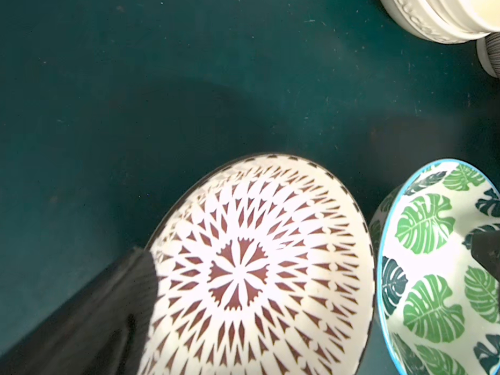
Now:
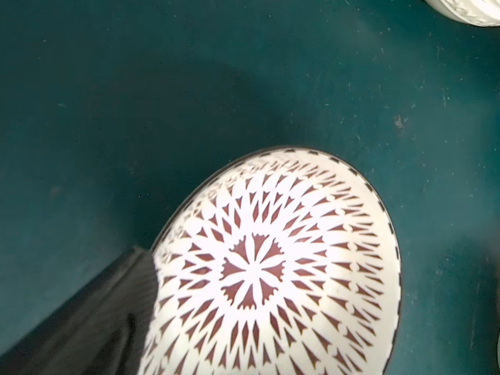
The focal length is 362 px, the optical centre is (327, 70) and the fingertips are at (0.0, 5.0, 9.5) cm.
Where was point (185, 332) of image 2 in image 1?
[175, 330]
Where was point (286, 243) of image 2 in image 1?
[270, 247]
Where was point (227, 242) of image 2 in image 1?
[214, 246]
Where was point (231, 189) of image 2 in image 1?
[219, 195]
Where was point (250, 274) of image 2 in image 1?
[235, 277]
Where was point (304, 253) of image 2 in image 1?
[287, 256]
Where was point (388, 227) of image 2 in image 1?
[362, 226]
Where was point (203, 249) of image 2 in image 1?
[192, 252]
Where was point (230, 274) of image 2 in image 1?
[217, 276]
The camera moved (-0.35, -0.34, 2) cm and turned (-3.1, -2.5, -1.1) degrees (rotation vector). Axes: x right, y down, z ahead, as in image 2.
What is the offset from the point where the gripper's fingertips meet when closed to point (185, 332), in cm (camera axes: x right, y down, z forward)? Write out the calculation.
Match in image 1: (175, 330)
Lens distortion: small
Without the rotation = (175, 330) rotated by (3.1, 2.5, 1.1) degrees = (194, 295)
Shift in y = 295 - 332 = -37 px
Pixels from centre = 295 - 70 = 225 px
Depth = (focal length · move down - pixels from centre · move ahead) / shift = (362 · (-0.34) - 225 · 2) / (-37) = (-123.08 - 450) / (-37) = -573.08 / (-37) = 15.5 cm
Right of the camera ≈ -6.1 cm
Down from the camera ≈ 10.6 cm
From the fingertips = (right, down, depth) - fingertips = (-6.1, 10.6, 15.5) - (0.0, 5.0, 9.5) = (-6.1, 5.6, 6.0) cm
Between the fingers? no
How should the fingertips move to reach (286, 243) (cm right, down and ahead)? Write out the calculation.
Match in image 1: (270, 247)
Lens distortion: small
Without the rotation = (270, 247) rotated by (3.1, 2.5, 1.1) degrees = (284, 221)
Shift in y = 221 - 243 = -22 px
Pixels from centre = 221 - 70 = 151 px
Depth = (focal length · move down - pixels from centre · move ahead) / shift = (362 · (-0.34) - 151 · 2) / (-22) = (-123.08 - 302) / (-22) = -425.08 / (-22) = 19.3 cm
Right of the camera ≈ -2.2 cm
Down from the camera ≈ 8.6 cm
From the fingertips = (right, down, depth) - fingertips = (-2.2, 8.6, 19.3) - (0.0, 5.0, 9.5) = (-2.2, 3.6, 9.8) cm
Between the fingers? no
